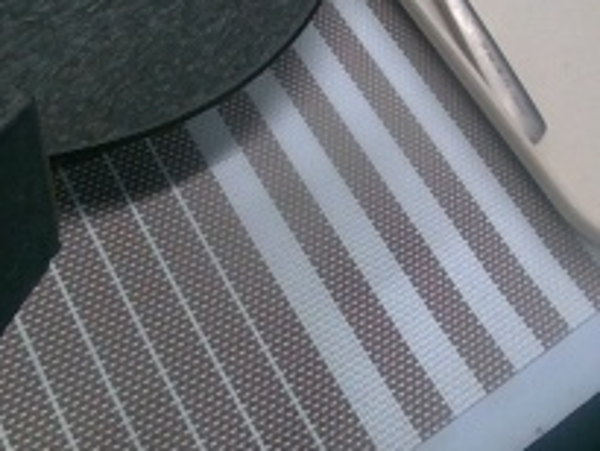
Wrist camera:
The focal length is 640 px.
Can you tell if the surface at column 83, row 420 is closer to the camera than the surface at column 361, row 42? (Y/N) Y
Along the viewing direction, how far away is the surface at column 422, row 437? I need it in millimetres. ~169 mm
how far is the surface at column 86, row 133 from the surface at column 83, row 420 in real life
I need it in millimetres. ~71 mm
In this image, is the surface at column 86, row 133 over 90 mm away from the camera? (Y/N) Y
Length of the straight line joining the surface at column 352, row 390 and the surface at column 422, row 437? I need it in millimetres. ~22 mm
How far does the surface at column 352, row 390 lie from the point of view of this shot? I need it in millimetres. ~171 mm
